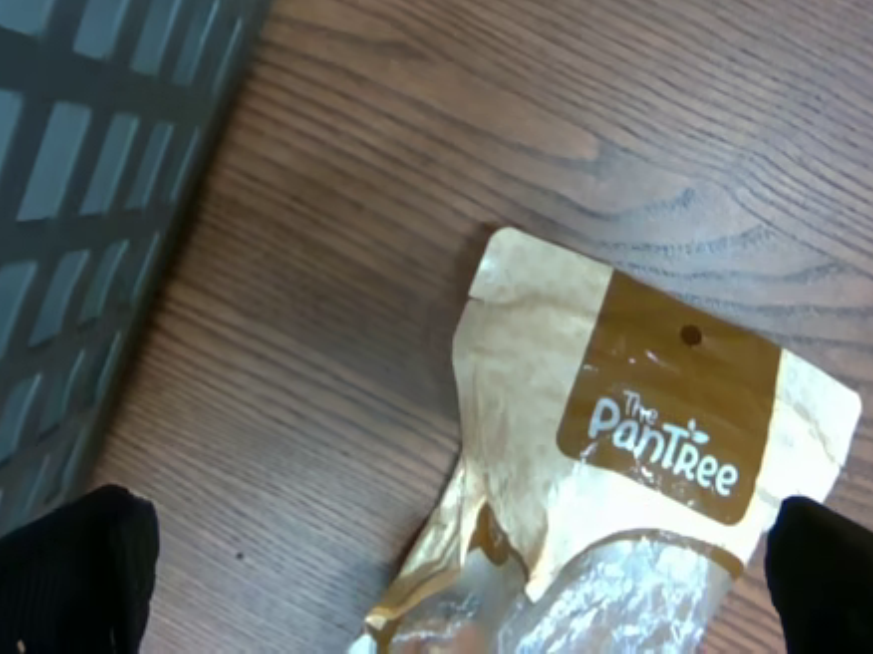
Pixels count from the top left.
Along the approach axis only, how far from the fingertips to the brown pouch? Around 99 mm to go.
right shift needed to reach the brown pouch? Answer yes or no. yes
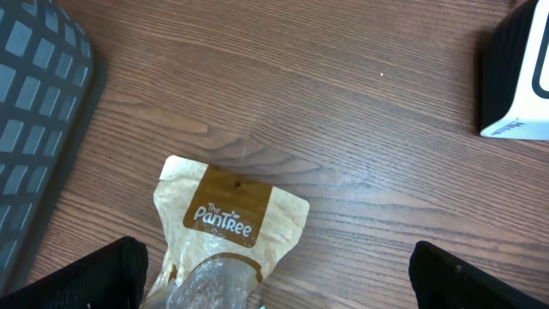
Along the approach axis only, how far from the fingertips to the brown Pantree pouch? Around 130 mm to go.
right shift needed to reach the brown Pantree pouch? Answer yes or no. no
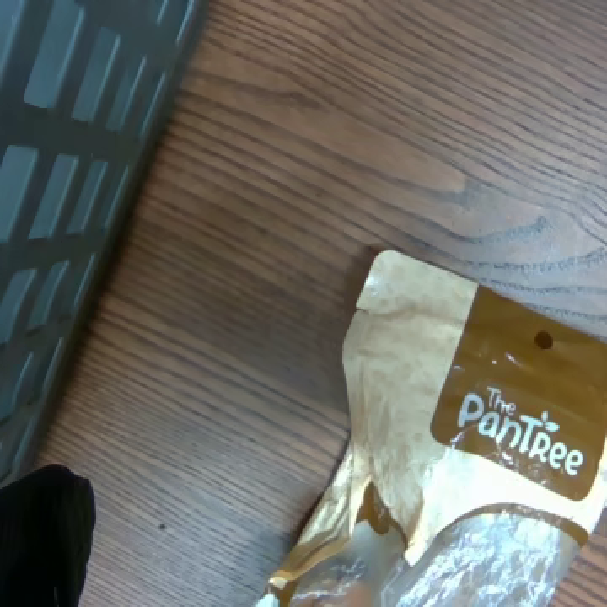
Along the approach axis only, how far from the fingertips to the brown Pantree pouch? Around 100 mm to go.
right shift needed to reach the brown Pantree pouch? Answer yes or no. yes
